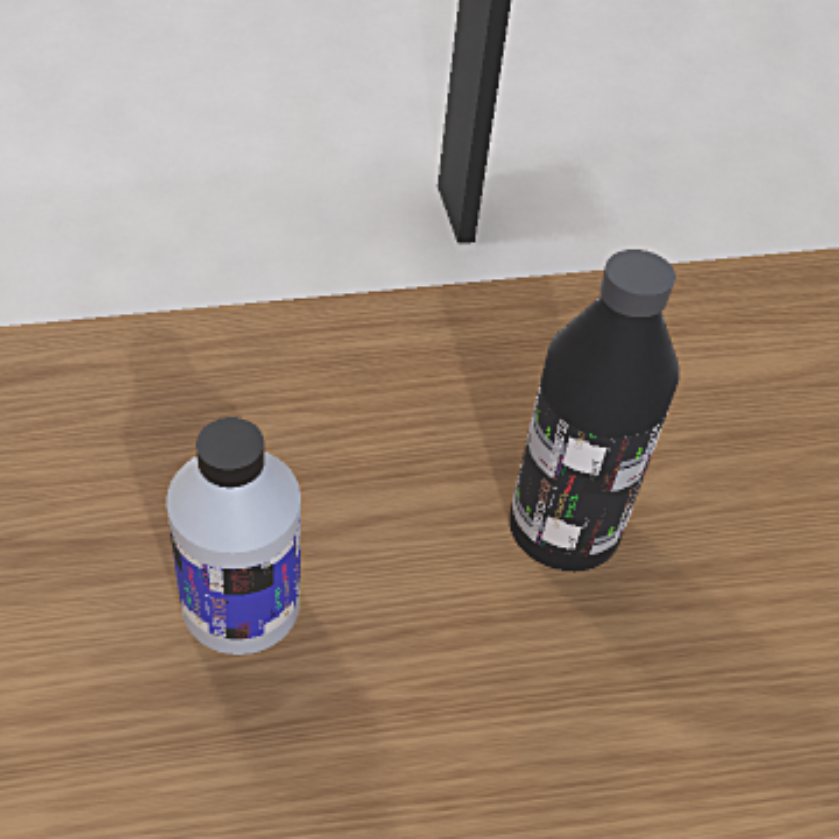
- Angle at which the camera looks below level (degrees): 48 degrees
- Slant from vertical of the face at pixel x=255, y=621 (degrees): 0 degrees
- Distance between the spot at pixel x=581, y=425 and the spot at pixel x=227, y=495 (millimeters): 168 millimetres
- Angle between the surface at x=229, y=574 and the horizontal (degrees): 90 degrees
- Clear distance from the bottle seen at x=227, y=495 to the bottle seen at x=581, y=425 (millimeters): 123 millimetres
